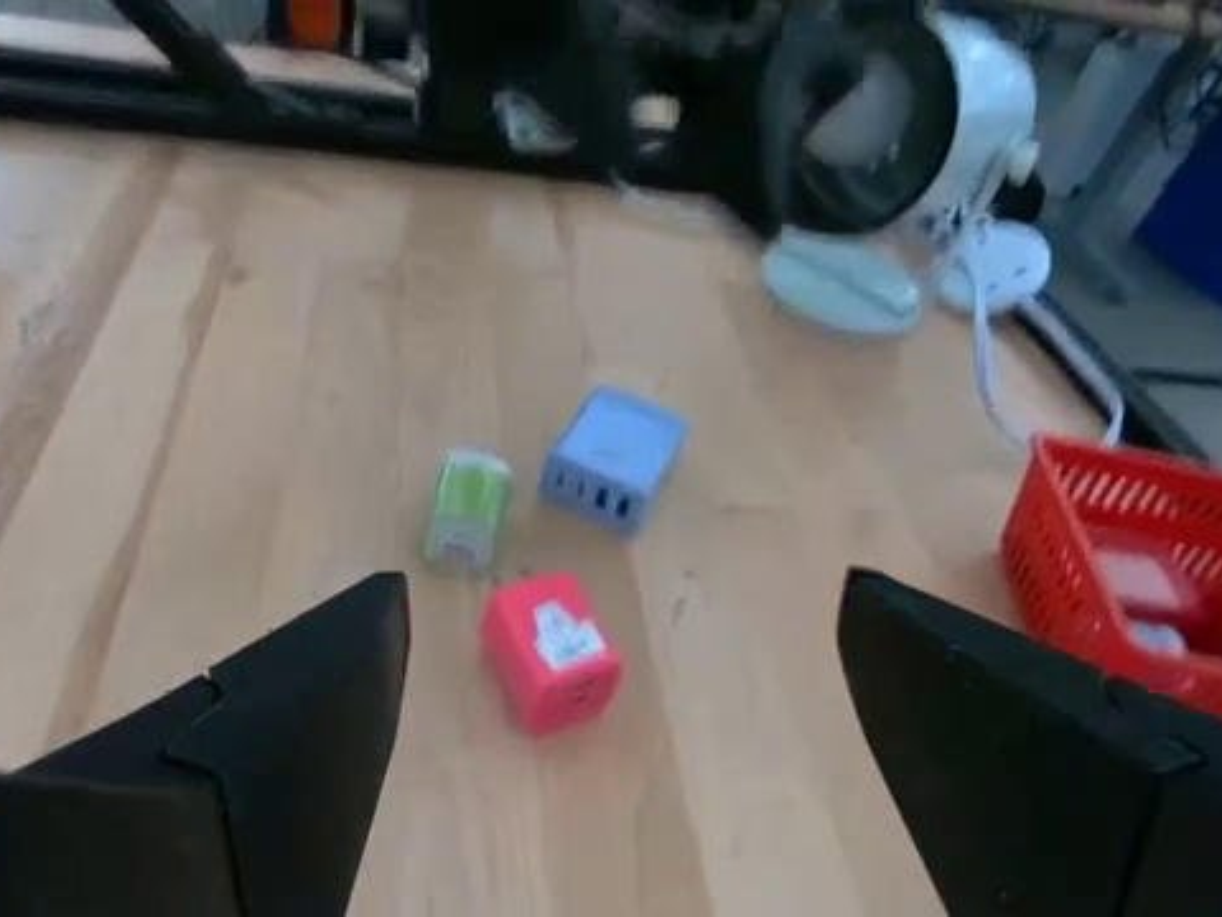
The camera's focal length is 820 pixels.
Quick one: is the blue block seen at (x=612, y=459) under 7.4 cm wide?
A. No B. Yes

B. Yes

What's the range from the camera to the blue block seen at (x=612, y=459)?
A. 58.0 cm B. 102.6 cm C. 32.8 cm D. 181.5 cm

C. 32.8 cm

